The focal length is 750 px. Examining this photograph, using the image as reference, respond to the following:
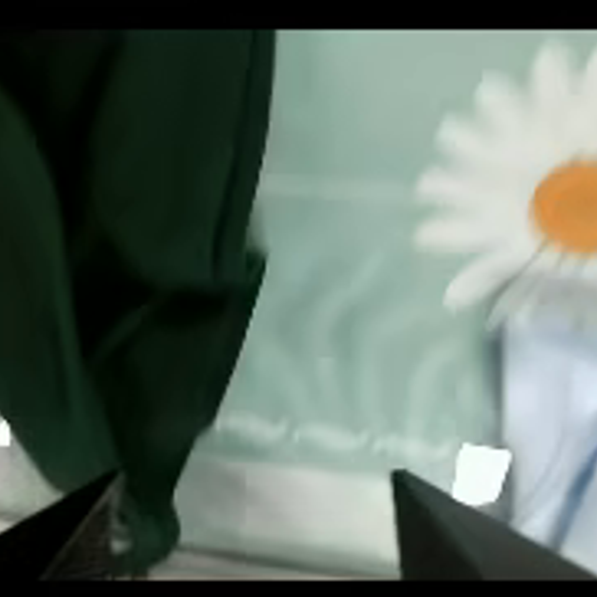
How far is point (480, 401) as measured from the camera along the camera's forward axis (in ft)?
1.064

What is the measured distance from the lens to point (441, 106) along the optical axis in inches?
11.26

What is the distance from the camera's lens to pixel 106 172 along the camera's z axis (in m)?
0.299

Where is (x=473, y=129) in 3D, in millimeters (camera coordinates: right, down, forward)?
(64, -62, 287)

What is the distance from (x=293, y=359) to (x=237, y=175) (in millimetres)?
84

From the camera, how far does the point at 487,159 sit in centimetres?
28.9

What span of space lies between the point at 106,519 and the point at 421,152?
0.185 m

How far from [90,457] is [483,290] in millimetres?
186

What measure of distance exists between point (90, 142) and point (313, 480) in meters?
0.180

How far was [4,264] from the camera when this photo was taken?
1.024 ft

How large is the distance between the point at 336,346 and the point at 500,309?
6.8cm

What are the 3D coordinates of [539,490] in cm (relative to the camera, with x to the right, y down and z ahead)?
(10.6, 8.5, 33.4)

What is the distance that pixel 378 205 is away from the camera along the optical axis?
300 millimetres

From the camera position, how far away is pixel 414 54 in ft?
0.924

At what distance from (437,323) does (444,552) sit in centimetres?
16.4

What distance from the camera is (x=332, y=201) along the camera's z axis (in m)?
0.302

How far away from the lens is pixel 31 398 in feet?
1.078

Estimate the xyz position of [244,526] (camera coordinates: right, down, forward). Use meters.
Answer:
(-0.027, 0.113, 0.366)
